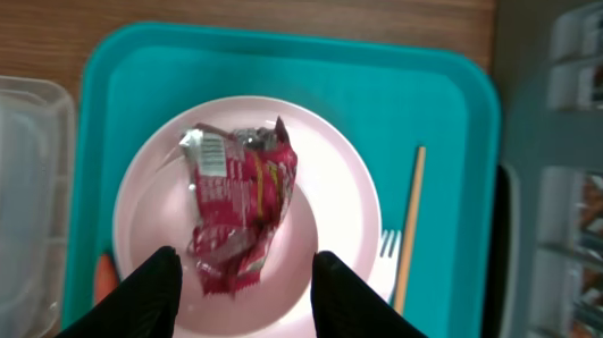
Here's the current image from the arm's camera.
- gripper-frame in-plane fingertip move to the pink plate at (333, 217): Right by 62 mm, down by 97 mm.
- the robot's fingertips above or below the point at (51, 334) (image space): Above.
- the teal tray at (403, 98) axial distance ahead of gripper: 192 mm.
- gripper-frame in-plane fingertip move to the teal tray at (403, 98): Right by 118 mm, down by 25 mm.
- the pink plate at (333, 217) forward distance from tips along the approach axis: 141 mm.
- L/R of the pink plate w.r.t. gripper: Right.
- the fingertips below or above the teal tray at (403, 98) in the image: Below.
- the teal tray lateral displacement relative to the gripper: Right by 118 mm.
